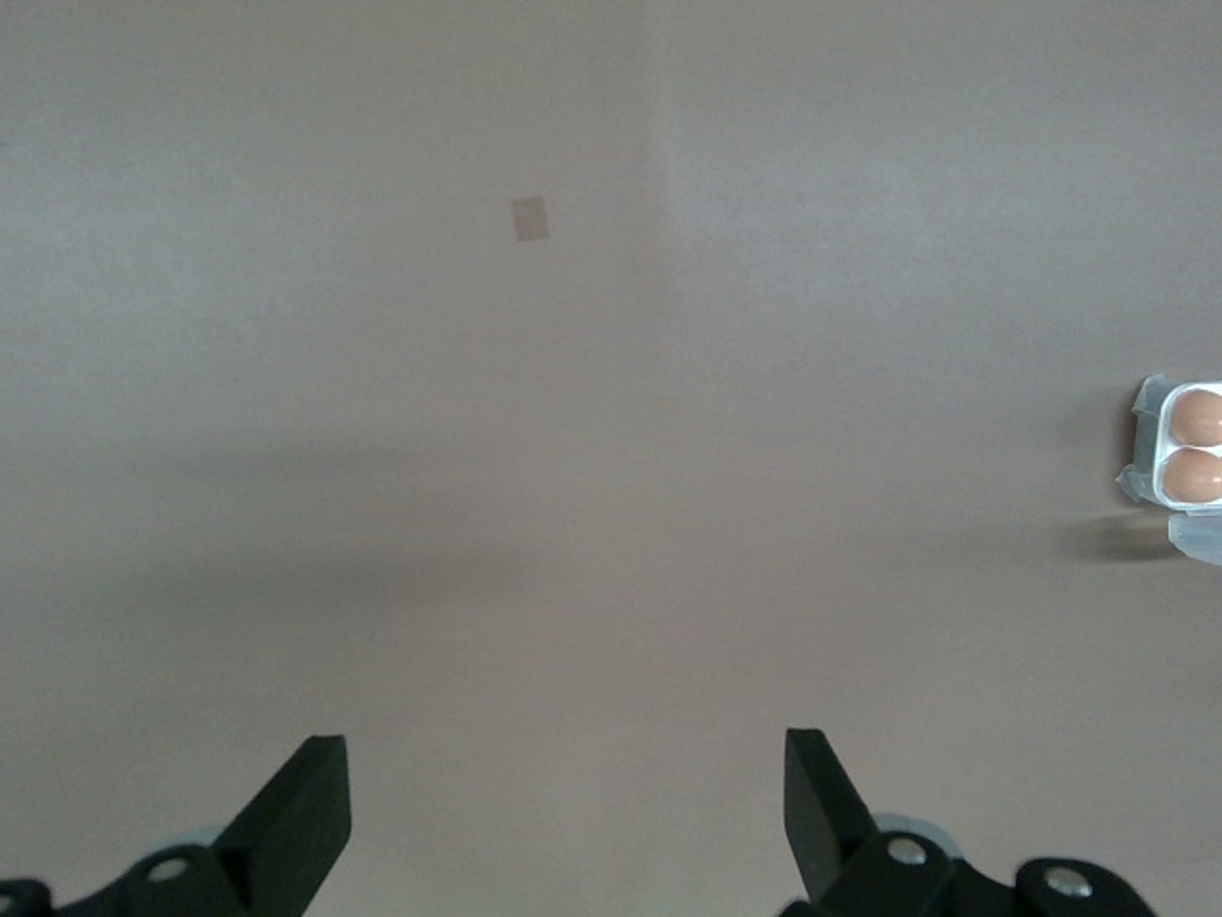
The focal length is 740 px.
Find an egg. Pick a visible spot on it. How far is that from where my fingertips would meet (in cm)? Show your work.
Where the fingertips would meet: pixel (570, 746), depth ≈ 16.4 cm
Egg: pixel (1190, 430), depth ≈ 54.8 cm
Forward = object depth - fingertip depth = 54.8 - 16.4 = 38.4 cm
Right of the fingertips ≈ 43.9 cm
Down from the fingertips ≈ -8.9 cm
Straight-line distance = √(forward² + right² + down²) = √(38.4² + 43.9² + (-8.9)²) = 59.0 cm
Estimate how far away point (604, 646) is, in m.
0.605
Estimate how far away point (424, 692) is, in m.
0.605
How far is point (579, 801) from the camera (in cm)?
63.1
